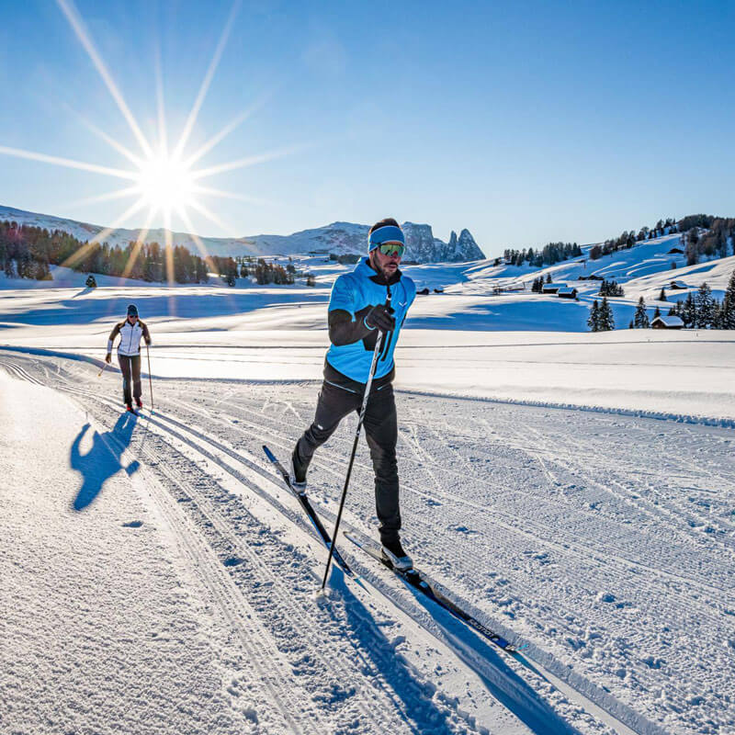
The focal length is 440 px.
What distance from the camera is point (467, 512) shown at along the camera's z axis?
3.89 meters

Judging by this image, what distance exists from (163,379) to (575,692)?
12.1 metres

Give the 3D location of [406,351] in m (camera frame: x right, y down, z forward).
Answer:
(1.94, -0.80, 21.95)

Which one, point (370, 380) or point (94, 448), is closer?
point (370, 380)

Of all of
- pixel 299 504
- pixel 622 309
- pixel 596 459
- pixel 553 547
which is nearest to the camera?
pixel 553 547

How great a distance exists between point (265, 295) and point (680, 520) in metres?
63.8

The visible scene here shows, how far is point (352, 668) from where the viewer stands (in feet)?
7.33

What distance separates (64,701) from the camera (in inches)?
77.4

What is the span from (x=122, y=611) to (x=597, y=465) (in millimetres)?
4554

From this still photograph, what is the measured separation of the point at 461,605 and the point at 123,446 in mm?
4970

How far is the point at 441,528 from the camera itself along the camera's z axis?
365cm

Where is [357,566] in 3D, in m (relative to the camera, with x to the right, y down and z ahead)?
(-0.07, 1.42, 3.15)

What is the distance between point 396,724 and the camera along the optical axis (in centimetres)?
195

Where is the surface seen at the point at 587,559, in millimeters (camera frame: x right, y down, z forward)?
(1571, 1375, 3158)

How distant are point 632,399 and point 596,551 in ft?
16.9

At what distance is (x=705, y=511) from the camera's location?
3.74 meters

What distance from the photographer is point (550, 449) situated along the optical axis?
5.36 m

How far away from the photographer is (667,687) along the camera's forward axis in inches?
83.2

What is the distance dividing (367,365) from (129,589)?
211 cm

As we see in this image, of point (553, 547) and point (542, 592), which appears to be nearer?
point (542, 592)

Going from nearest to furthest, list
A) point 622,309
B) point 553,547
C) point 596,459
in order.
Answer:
1. point 553,547
2. point 596,459
3. point 622,309

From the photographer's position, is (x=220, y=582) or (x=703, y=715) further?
(x=220, y=582)

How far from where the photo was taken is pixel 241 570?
301 centimetres
